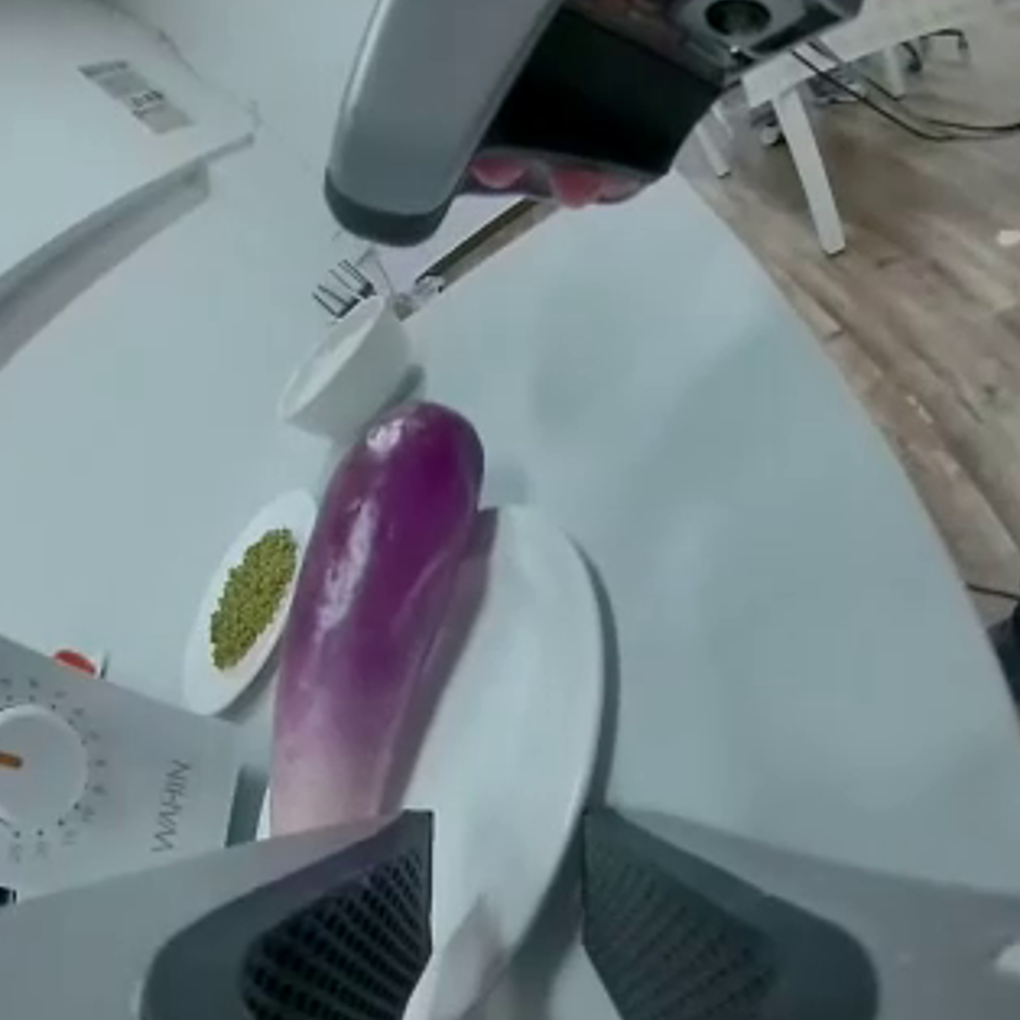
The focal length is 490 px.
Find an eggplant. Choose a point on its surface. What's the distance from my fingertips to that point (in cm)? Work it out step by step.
Where the fingertips would meet: pixel (558, 800), depth ≈ 11.0 cm
Eggplant: pixel (368, 612), depth ≈ 13.8 cm
Ahead = object depth - fingertip depth = 13.8 - 11.0 = 2.8 cm
Right of the fingertips ≈ -5.3 cm
Down from the fingertips ≈ -4.2 cm
Distance = sqrt(ahead^2 + right^2 + down^2) = sqrt(2.8^2 + (-5.3)^2 + (-4.2)^2) = 7.3 cm
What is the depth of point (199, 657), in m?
0.290
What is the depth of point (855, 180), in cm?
112.3
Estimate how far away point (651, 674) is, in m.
0.121
